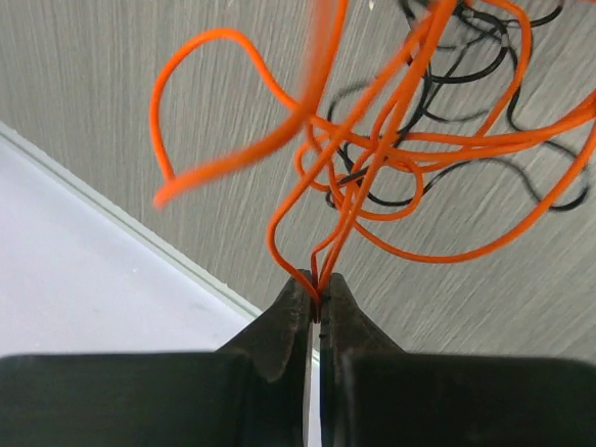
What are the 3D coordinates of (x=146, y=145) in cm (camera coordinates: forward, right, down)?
(36.5, -12.2, -6.3)

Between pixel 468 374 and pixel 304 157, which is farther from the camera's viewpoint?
pixel 304 157

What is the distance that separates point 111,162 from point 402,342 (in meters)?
0.295

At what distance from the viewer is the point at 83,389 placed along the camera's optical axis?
0.034 meters

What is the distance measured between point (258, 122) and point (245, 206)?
0.240ft

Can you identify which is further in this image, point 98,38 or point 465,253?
point 98,38

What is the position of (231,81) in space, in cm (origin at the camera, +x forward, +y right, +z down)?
(28.3, -4.2, -9.0)

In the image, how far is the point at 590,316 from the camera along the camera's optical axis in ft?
0.756

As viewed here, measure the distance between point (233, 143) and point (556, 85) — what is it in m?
0.201

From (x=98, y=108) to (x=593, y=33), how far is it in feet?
1.150

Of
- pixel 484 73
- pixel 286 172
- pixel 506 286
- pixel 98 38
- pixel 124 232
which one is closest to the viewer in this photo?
pixel 484 73

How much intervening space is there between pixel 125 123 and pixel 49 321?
0.225m

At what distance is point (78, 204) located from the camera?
1.824ft

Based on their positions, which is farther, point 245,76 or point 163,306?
point 163,306

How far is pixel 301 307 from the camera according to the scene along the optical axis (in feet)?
0.353

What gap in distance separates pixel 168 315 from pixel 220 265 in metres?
0.127

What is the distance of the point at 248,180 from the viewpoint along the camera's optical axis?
32.1 centimetres

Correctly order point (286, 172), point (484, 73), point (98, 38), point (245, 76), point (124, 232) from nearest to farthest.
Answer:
point (484, 73) < point (245, 76) < point (286, 172) < point (98, 38) < point (124, 232)

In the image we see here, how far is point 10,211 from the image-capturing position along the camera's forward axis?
531 mm

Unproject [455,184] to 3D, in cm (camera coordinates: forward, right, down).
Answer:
(23.5, 8.5, -2.1)

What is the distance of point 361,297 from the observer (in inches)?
12.57

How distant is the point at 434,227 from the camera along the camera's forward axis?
0.839 ft

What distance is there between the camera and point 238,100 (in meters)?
0.288
